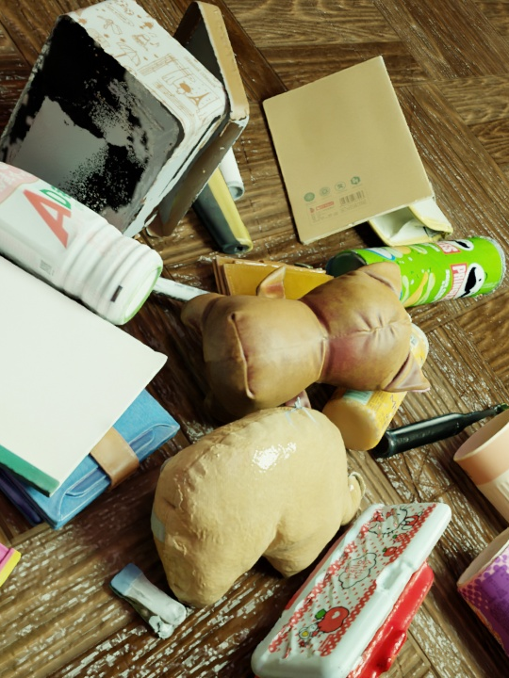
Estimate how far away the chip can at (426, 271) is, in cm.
94.2
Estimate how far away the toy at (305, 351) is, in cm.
72.8
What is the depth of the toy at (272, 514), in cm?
65.6
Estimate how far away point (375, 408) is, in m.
0.789
